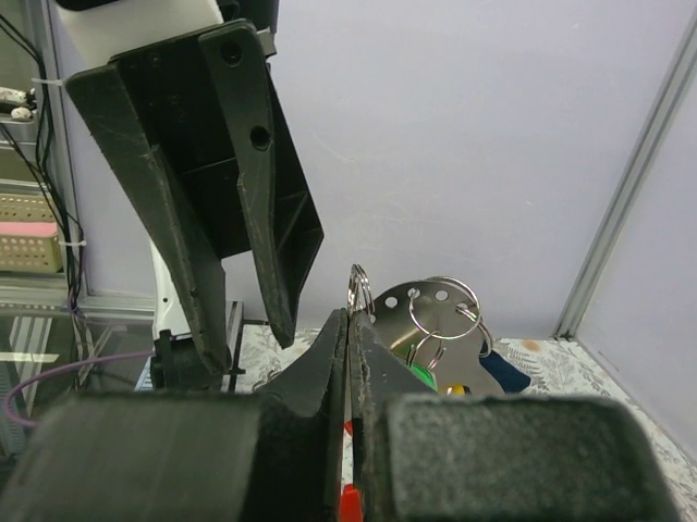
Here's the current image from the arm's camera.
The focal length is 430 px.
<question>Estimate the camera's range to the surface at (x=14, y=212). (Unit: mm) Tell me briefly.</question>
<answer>Approximately 969 mm.</answer>
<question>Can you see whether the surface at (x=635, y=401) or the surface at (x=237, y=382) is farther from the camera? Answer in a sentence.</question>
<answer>The surface at (x=635, y=401) is further away.</answer>
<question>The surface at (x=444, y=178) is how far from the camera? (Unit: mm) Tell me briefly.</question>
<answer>Maybe 788 mm.</answer>
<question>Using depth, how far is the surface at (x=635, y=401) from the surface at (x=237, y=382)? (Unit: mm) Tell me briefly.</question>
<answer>approx 705 mm</answer>
